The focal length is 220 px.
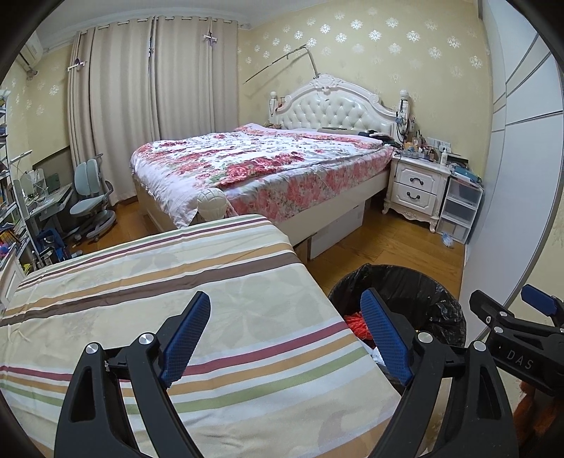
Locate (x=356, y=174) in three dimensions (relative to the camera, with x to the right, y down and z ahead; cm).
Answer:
(43.9, -38.4, 124.1)

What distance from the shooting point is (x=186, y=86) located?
7.006 ft

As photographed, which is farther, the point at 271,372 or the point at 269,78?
the point at 269,78

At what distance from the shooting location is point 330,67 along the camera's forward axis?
6.258 feet

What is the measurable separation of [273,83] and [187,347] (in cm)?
333.1

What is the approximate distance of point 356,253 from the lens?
1.368 meters

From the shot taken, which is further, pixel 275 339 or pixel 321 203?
pixel 321 203

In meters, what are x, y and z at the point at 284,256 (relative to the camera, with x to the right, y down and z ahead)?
(-0.001, 0.031, 0.345)

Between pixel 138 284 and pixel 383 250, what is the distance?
1434mm

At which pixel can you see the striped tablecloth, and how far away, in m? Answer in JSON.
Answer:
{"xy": [159, 282], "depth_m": 0.288}

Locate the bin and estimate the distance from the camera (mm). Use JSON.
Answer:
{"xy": [437, 303], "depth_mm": 340}

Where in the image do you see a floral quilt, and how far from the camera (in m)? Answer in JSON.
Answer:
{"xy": [254, 166], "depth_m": 0.811}

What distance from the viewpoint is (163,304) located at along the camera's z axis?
25.0 cm

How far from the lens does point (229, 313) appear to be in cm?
24.6

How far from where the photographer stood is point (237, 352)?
0.201m

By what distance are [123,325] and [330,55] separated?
286.0 cm

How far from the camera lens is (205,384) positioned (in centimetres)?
16.5

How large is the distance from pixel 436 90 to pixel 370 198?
1344 millimetres

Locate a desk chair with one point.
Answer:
(88, 201)

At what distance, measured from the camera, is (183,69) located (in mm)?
1971

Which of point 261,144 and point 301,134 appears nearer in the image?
point 261,144
